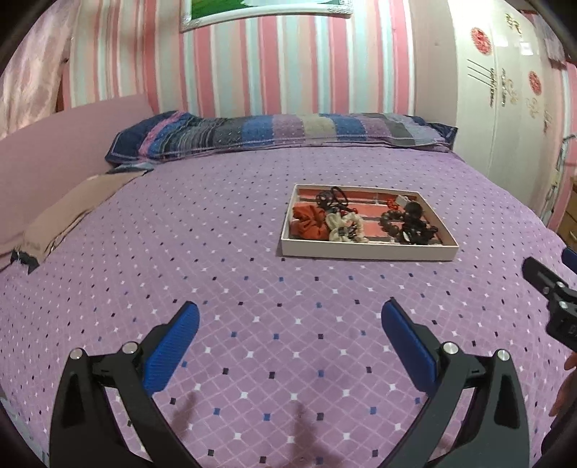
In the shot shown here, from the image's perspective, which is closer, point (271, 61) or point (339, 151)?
point (339, 151)

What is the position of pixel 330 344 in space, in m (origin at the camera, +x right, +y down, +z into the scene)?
(0.049, 0.127, 0.236)

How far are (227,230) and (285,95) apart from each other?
1490 mm

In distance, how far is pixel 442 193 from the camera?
22.69 inches

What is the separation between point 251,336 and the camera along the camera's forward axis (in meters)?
0.250

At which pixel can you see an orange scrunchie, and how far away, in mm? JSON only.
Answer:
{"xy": [308, 221], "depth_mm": 406}

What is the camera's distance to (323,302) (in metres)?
0.294

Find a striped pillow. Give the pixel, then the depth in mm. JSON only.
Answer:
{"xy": [274, 135], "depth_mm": 1060}

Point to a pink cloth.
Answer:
[69,212]

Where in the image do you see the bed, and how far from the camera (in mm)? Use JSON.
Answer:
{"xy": [216, 252], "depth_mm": 398}

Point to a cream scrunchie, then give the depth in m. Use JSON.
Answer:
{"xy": [341, 227], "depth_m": 0.380}

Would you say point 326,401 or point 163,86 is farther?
point 163,86

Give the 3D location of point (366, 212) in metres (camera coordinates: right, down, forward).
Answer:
(0.179, -0.054, 0.492)

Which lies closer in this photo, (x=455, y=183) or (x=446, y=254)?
(x=446, y=254)

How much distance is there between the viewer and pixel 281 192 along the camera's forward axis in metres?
0.600

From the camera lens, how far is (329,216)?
376 millimetres

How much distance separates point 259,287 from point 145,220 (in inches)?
16.78

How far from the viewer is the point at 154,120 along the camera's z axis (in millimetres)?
1247

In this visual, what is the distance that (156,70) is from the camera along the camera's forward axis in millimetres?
1257

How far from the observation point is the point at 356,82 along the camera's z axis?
4.527 feet

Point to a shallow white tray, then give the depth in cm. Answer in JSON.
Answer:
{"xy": [364, 253], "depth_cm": 35.6}

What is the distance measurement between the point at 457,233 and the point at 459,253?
0.082 m

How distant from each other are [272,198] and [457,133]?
1.314 m
